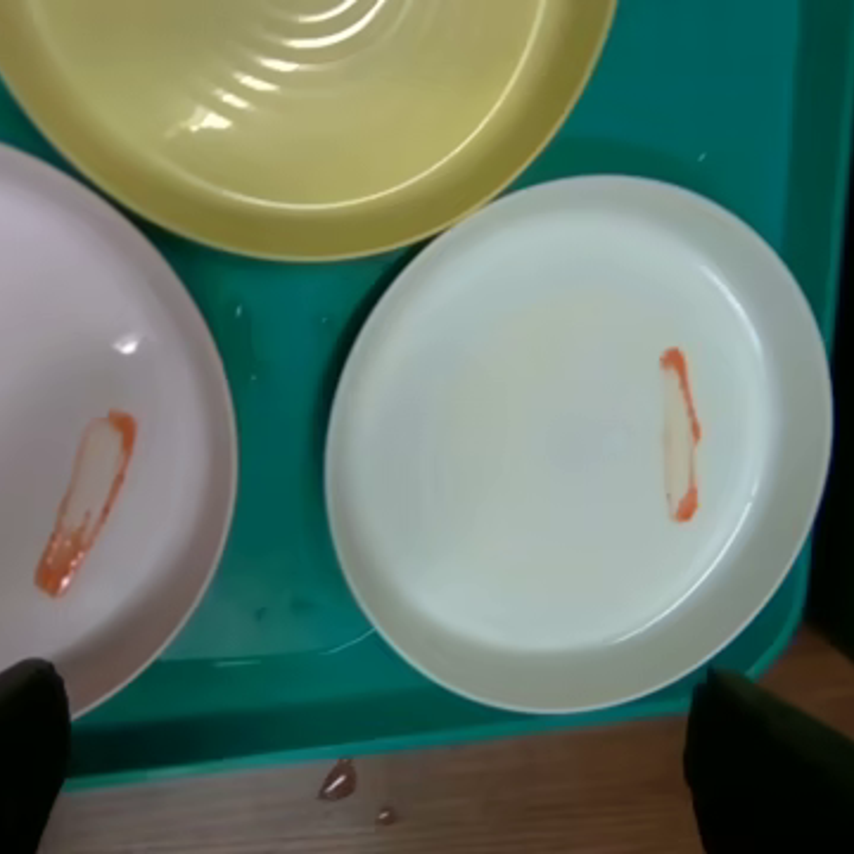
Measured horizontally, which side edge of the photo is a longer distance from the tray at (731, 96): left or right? left
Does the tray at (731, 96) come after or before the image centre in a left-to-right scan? after
